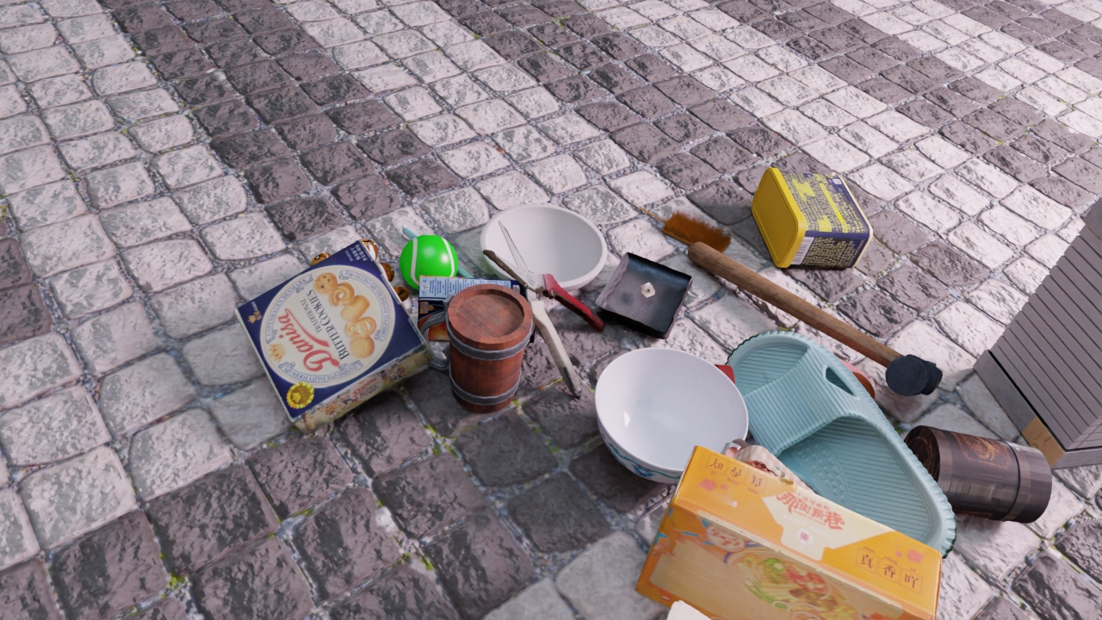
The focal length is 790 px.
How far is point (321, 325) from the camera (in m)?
0.753
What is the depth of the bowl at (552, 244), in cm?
93.7
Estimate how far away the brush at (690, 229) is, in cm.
103.1
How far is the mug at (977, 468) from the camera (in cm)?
77.4
